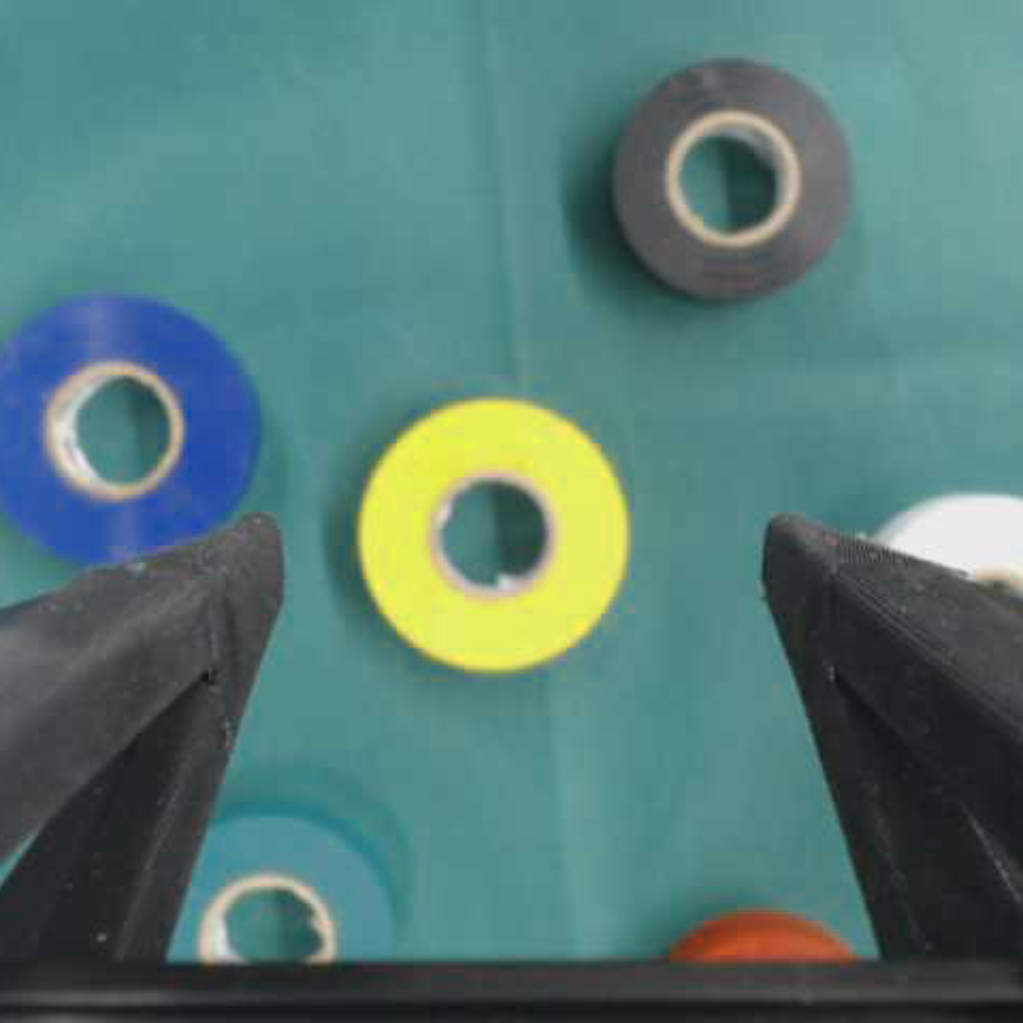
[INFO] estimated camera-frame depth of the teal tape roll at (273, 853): 38 cm
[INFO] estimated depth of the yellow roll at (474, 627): 38 cm
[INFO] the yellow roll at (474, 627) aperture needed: 8 cm
